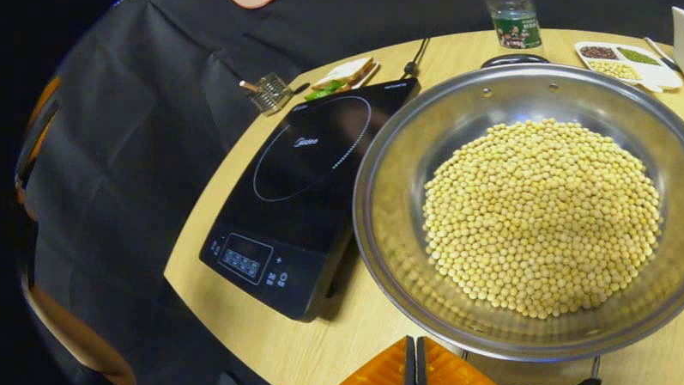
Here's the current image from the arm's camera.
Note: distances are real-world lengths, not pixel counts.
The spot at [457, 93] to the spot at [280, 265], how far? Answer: 0.244 meters.
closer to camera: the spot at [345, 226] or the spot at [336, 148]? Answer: The spot at [345, 226].
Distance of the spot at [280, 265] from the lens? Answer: 0.263 meters.
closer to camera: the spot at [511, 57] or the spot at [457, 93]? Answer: The spot at [457, 93].
